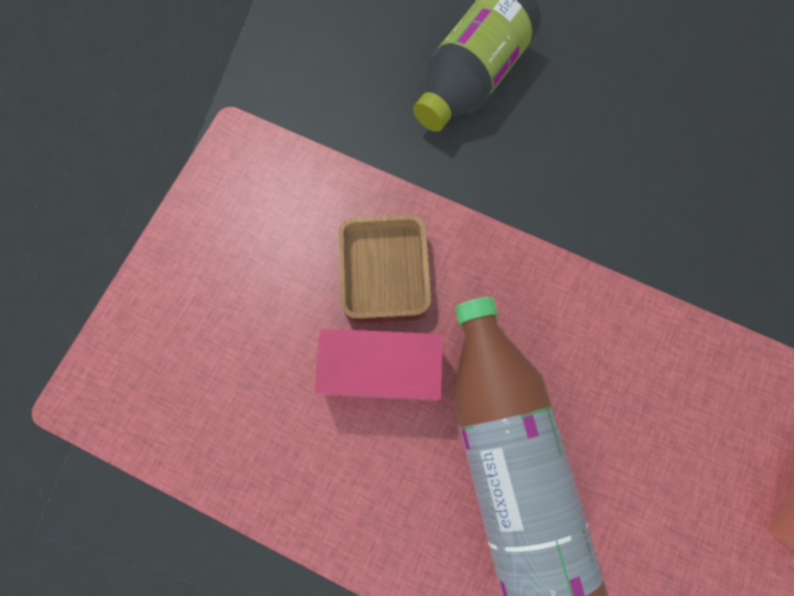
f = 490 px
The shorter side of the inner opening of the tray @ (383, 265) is 6 cm.
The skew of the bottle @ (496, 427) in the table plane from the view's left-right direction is 77 degrees.
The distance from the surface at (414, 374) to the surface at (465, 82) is 24 cm.
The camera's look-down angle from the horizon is 76 degrees.
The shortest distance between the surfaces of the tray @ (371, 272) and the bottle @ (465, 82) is 8 cm.
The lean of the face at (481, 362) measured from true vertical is 54 degrees.
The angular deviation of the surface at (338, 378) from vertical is 90 degrees.
